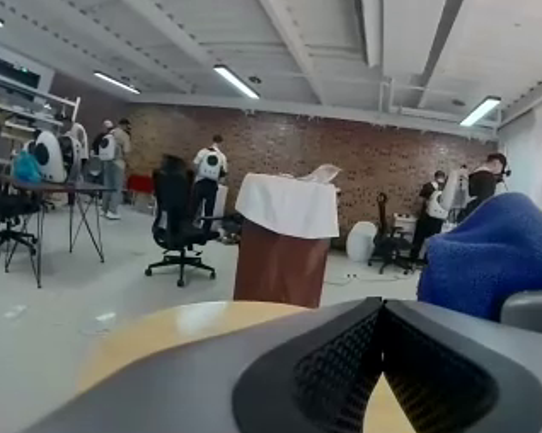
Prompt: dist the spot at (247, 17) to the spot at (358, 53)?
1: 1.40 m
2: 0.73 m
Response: 1: 1.40 m

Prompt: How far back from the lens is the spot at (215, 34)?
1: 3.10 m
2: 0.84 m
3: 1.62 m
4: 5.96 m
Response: 1: 3.10 m

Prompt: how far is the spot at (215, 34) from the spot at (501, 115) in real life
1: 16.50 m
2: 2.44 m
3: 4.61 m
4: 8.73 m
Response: 3: 4.61 m

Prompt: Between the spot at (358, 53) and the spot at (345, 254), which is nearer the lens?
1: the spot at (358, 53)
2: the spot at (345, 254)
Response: 1: the spot at (358, 53)

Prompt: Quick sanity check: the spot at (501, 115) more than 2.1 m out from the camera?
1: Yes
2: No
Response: 1: Yes

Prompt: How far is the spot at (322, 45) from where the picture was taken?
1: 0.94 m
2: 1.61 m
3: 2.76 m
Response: 3: 2.76 m

